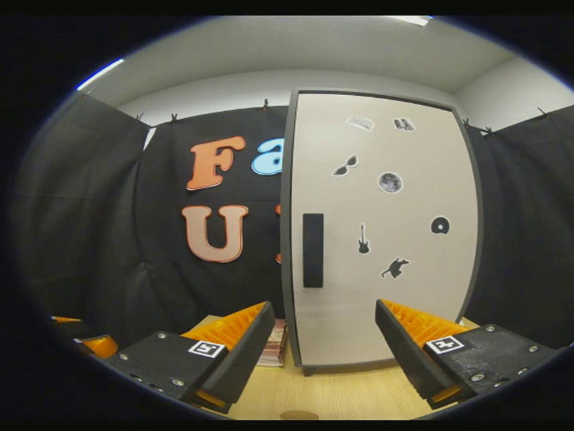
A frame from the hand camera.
[request] Relative to the camera, is point (407, 355) farther off than the door handle at (313, 250)? True or false?
[reply] False
[request] Relative to the camera, is point (205, 236) farther off than the cabinet door at (382, 231)? True or false?
[reply] True
[request] Relative to the camera, is point (393, 121) farther off than point (177, 294)? True or false?
[reply] False
[request] Guess how far point (466, 268) is from the lens.
[reply] About 27.5 cm
[request] How far into the scene is point (416, 201), counting from the camera?
[reply] About 30.5 cm
[request] Camera-to-point (335, 302) range?
[reply] About 33.3 cm
[request] What distance is there between the cabinet door at (382, 231) and point (407, 355)?
[reply] About 28.2 cm
[request] The door handle at (313, 250) to point (393, 121), how far?
[reply] About 33.2 cm
